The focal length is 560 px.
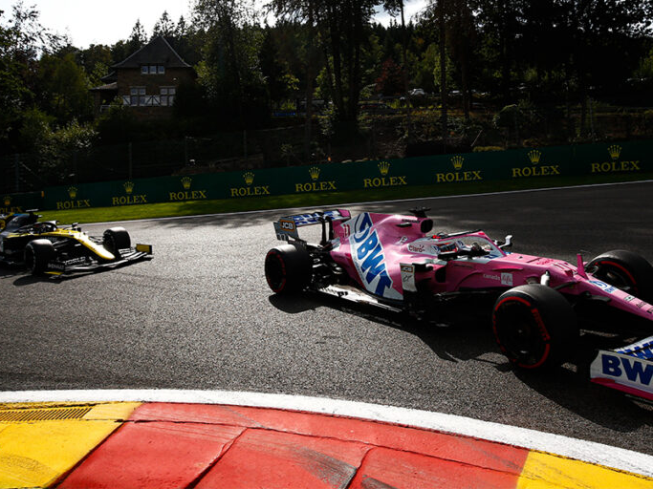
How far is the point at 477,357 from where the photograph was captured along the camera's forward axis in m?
4.80

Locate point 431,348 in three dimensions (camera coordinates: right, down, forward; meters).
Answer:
(0.96, 0.95, 5.12)

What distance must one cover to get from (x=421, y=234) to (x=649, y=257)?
370cm

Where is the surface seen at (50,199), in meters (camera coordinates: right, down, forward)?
(-13.28, -2.18, 27.32)

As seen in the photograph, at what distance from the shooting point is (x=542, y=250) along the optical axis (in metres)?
8.91

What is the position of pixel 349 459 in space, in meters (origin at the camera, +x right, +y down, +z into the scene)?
(0.13, 1.24, 3.23)

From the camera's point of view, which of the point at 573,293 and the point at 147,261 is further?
the point at 147,261

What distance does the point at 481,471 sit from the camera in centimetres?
304

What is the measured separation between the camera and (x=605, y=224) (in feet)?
35.7

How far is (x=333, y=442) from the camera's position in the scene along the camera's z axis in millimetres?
3457

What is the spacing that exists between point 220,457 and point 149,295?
200 inches

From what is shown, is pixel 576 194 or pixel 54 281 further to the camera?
pixel 576 194

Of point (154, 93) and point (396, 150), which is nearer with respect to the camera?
point (396, 150)

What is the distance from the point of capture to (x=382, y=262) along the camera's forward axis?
6518mm

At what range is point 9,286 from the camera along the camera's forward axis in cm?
948

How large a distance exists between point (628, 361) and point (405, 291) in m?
2.44

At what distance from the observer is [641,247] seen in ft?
28.1

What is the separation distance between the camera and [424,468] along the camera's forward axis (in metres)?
3.09

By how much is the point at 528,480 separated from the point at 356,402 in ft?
4.64

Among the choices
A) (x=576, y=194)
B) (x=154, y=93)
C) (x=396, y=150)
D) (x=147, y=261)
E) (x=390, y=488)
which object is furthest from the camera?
(x=154, y=93)

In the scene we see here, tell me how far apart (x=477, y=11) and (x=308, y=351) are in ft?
128

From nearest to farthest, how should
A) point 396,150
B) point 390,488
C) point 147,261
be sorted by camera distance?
point 390,488
point 147,261
point 396,150

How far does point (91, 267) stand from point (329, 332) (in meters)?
6.05
